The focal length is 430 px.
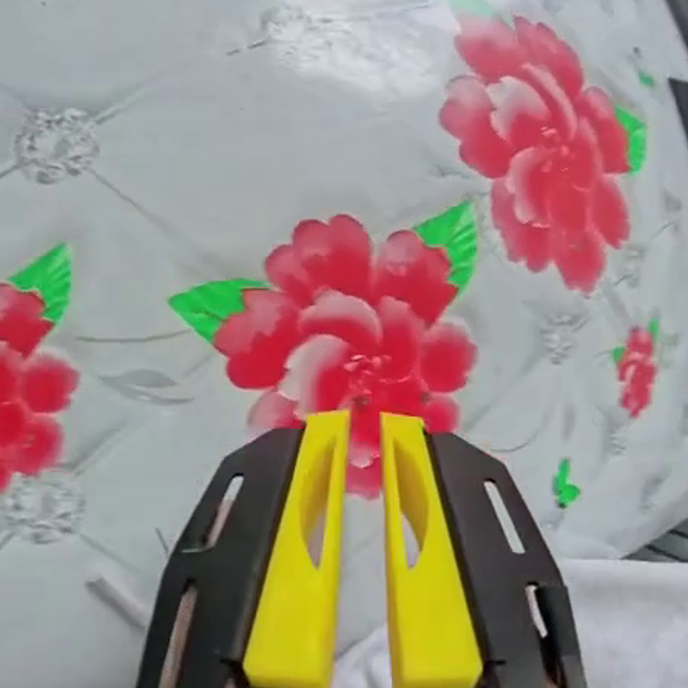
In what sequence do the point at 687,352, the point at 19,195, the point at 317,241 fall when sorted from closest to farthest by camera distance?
the point at 19,195 < the point at 317,241 < the point at 687,352

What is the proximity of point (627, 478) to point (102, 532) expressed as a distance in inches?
17.44

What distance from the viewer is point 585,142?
12.45 inches

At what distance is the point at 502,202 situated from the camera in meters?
0.271

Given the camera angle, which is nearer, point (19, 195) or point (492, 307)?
point (19, 195)

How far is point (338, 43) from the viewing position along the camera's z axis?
220 millimetres

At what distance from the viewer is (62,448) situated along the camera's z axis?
0.162 m

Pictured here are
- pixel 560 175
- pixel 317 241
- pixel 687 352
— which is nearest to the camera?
pixel 317 241

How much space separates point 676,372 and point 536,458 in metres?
0.268

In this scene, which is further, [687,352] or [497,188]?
[687,352]

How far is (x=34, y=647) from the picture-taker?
0.141m

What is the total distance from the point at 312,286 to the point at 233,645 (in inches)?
6.92

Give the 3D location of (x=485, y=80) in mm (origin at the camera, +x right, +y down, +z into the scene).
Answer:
(93, -186, 266)

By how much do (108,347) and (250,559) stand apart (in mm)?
137

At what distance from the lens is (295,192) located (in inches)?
8.32

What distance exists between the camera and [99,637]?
0.513ft

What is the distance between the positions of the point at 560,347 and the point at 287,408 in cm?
21.2

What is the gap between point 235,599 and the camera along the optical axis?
0.065 meters

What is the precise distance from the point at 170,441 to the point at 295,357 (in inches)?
2.81

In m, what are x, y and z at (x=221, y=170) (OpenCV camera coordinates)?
(-0.058, -0.083, 0.196)

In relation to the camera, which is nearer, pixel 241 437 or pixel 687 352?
pixel 241 437

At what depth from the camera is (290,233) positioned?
0.211 m

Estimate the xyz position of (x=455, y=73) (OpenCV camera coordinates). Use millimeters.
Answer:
(70, -182, 255)
